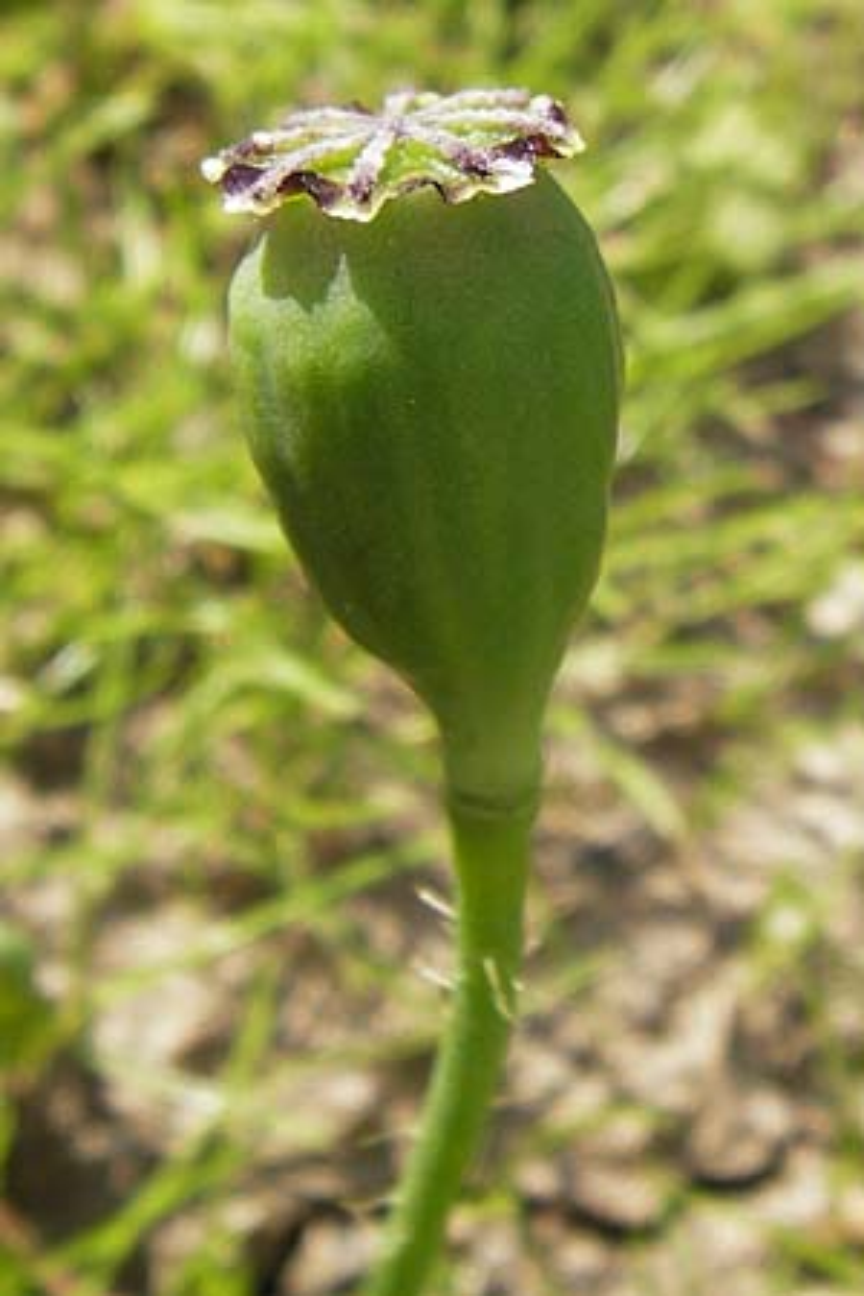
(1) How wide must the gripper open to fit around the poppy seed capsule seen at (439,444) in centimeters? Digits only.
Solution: 0.9
